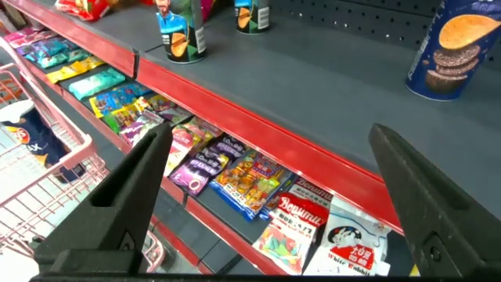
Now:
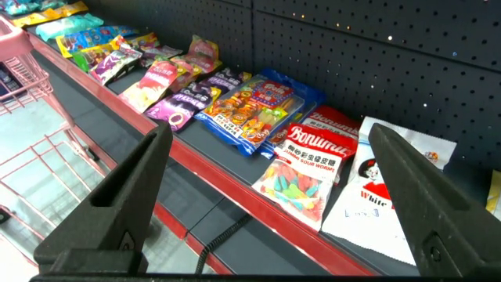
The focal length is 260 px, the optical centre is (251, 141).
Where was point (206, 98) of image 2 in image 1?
[216, 164]
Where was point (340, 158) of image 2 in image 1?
[315, 227]
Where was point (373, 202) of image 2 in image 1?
[336, 261]
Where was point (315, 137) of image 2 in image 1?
[298, 208]
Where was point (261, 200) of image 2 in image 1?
[259, 256]
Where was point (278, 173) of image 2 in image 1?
[271, 235]
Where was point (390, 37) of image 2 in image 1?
hidden
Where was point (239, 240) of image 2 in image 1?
[241, 268]
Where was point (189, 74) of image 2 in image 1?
[202, 141]
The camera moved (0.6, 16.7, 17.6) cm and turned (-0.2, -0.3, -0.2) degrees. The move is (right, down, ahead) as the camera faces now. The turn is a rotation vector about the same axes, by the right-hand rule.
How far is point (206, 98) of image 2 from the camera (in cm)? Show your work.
Match in image 1: (216, 164)
Lens distortion: small
Corrected for the turn = (216, 164) rotated by (0.2, 0.3, 0.2) degrees = (217, 163)
Parallax in y = 163 - 98 = 65 px
Pixels from centre = 163 - 141 = 22 px
Depth = (focal length · move down - pixels from centre · move ahead) / parallax = (260 · 16.7 - 22 · 17.6) / 65 = (4342 - 387.2) / 65 = 3954.8 / 65 = 60.8 cm
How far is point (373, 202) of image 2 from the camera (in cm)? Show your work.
Match in image 1: (336, 261)
Lens distortion: small
Corrected for the turn = (336, 261) rotated by (0.2, 0.3, 0.2) degrees = (337, 260)
Parallax in y = 260 - 202 = 58 px
Pixels from centre = 260 - 141 = 119 px
Depth = (focal length · move down - pixels from centre · move ahead) / parallax = (260 · 16.7 - 119 · 17.6) / 58 = (4342 - 2094.4) / 58 = 2247.6 / 58 = 38.8 cm
